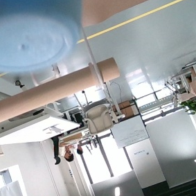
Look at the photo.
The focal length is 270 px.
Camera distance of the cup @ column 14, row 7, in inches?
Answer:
4.9 inches.
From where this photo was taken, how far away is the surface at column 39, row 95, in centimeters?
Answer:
17.4 centimeters.
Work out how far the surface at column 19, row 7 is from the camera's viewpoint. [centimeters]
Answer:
12.5 centimeters.
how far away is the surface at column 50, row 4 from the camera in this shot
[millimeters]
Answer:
135 millimeters.
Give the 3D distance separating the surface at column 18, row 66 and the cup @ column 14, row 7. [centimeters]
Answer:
3.4 centimeters.
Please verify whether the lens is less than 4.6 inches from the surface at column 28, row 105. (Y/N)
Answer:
N.
